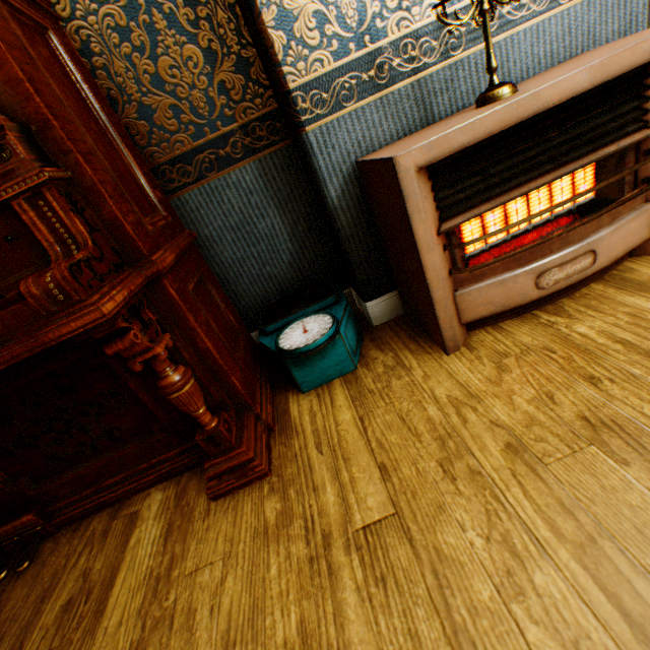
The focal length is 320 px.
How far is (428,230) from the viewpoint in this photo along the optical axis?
49.5 inches

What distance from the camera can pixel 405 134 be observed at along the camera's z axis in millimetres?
1591

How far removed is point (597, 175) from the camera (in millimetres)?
1468

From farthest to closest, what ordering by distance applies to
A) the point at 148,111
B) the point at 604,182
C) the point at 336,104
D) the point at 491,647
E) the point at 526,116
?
the point at 148,111, the point at 336,104, the point at 604,182, the point at 526,116, the point at 491,647

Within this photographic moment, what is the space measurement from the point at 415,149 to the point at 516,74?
37.8 inches

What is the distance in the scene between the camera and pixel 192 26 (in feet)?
5.05

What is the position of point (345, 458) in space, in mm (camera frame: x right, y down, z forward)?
(82, 525, 1276)

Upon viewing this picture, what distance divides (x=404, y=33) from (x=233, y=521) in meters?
2.15

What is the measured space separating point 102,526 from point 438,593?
4.90ft

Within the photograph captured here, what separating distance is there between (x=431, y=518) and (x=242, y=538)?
670 mm

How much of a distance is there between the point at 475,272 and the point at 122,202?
144 centimetres

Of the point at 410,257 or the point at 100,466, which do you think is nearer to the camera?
the point at 410,257

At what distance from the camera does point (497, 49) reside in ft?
4.95

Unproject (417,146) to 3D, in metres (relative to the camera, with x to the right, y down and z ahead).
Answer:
(0.32, -0.62, 1.12)

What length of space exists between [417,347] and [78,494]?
1807 mm

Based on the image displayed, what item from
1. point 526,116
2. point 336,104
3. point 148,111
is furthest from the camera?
point 148,111

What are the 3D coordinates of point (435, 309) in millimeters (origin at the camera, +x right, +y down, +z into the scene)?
(479, -68, 1412)

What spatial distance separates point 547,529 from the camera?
84 centimetres

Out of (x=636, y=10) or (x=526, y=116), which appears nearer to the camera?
(x=526, y=116)

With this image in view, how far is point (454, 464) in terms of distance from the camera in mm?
1084

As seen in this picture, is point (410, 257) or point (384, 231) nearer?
point (410, 257)

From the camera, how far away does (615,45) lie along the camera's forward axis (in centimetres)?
128

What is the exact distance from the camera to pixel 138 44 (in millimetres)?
1531
